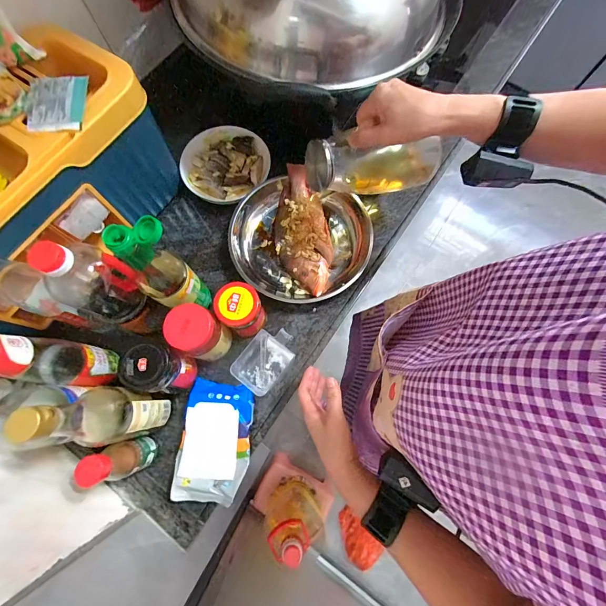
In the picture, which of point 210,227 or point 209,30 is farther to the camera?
point 210,227

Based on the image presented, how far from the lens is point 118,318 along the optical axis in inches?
17.32

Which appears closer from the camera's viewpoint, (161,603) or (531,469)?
(531,469)

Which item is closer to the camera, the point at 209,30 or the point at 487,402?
the point at 487,402

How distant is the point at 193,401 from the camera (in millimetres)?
479

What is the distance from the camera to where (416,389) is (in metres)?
0.266

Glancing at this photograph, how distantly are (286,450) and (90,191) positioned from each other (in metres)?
1.211

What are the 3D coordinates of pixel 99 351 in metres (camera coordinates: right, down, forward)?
(-0.305, 0.073, 0.463)

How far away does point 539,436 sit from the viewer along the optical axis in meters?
0.160

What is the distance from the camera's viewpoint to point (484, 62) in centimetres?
73.9

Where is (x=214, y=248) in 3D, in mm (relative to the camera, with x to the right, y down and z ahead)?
(-169, -105, 589)

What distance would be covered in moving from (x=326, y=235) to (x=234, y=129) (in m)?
0.286

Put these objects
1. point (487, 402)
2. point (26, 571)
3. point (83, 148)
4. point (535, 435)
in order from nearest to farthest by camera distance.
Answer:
point (535, 435) < point (487, 402) < point (26, 571) < point (83, 148)

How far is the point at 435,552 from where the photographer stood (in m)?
0.316

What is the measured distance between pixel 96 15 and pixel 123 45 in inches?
2.16

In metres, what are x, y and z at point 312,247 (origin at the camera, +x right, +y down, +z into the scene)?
(0.017, -0.098, 0.546)

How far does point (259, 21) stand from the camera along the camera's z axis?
426 mm

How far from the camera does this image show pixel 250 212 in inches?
23.82

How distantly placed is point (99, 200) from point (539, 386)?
561 millimetres

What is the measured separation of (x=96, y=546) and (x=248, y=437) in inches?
8.11

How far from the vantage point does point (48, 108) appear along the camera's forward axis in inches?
15.59

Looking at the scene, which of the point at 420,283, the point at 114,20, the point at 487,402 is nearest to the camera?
the point at 487,402

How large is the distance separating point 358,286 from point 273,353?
19.5cm
